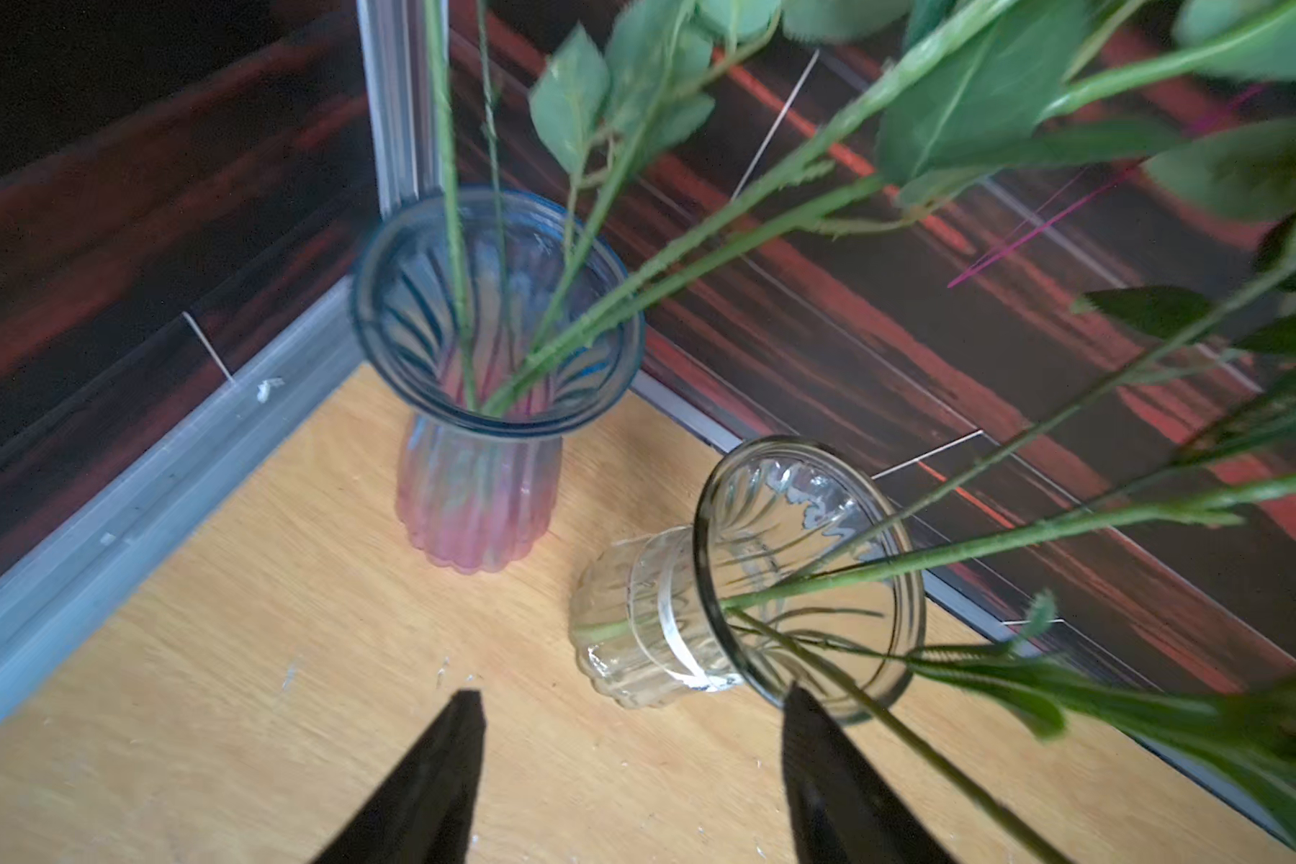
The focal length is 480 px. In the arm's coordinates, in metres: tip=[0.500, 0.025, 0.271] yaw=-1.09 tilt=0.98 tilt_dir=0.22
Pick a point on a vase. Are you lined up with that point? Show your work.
Vase: at (669, 628)
Going straight down, the gripper lands at: (481, 700)
Error right in the picture ~ 0.064 m
Error up in the picture ~ 0.028 m
Picture right, in the arm's axes = (cos(yaw), sin(yaw)) = (cos(-1.09), sin(-1.09)) = (0.462, -0.887)
Picture up, in the arm's axes = (-sin(yaw), cos(yaw)) = (0.887, 0.462)
Move = error right * picture right + error up * picture up = 0.064 * (0.462, -0.887) + 0.028 * (0.887, 0.462) = (0.054, -0.044) m
Target = tip + move = (0.500, 0.025) + (0.054, -0.044) = (0.554, -0.019) m
Distance to move = sqrt(0.054**2 + (-0.044)**2) = 0.070 m
Lined up (within 0.02 m)? 0.070 >= 0.02, so no
